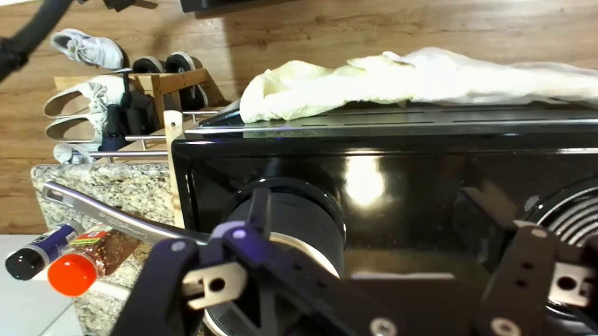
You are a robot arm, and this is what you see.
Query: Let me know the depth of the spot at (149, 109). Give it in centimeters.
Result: 91.1
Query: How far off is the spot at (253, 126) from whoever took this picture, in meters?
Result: 0.512
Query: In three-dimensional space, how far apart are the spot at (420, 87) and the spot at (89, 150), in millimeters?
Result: 907
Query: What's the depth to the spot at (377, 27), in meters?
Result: 1.240
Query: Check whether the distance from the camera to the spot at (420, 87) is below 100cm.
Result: Yes.
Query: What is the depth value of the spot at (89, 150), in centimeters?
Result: 96.7
